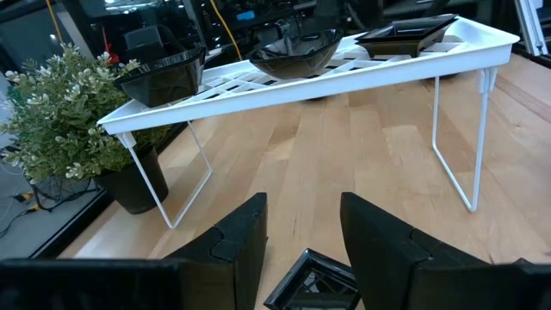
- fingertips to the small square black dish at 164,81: 8.9 in.
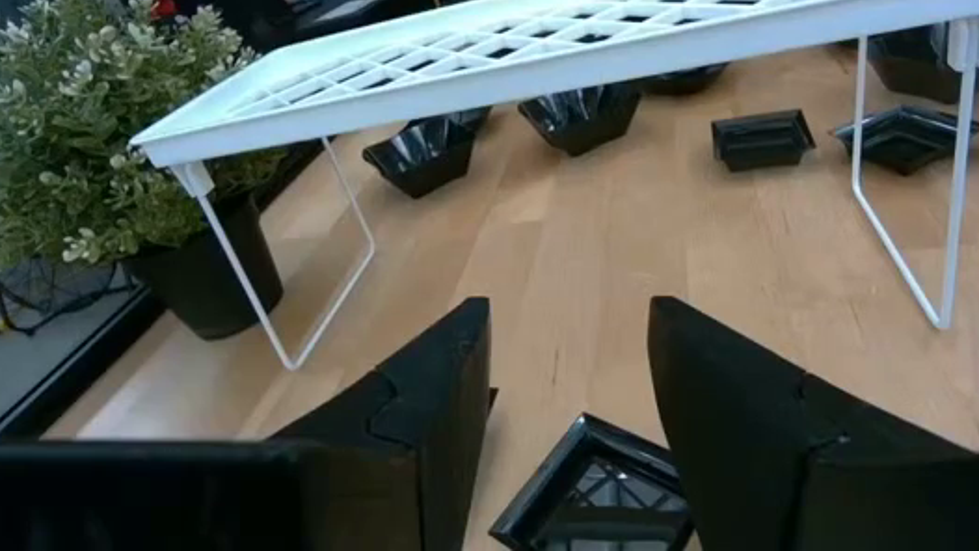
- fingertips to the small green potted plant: 11.9 in.
